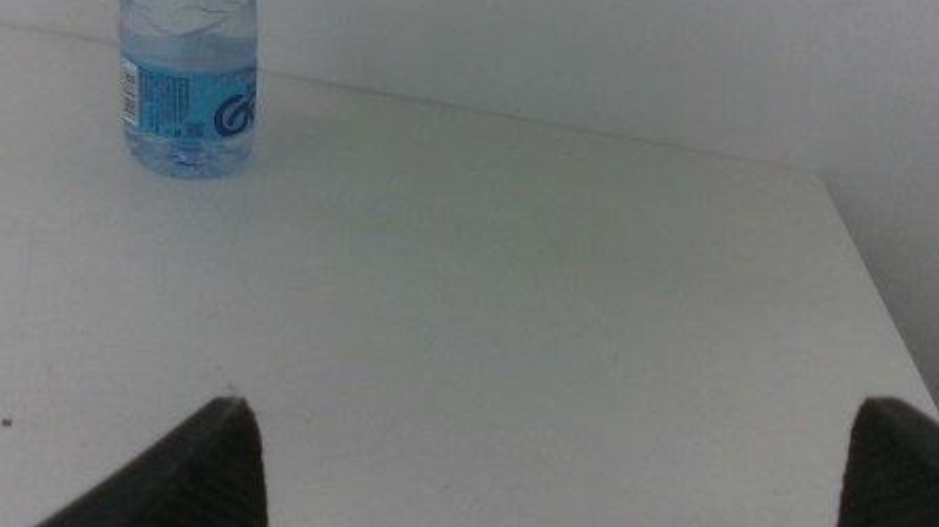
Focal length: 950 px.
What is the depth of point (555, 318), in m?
0.45
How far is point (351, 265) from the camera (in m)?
0.46
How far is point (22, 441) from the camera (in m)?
0.32
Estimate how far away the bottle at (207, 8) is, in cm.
45.1
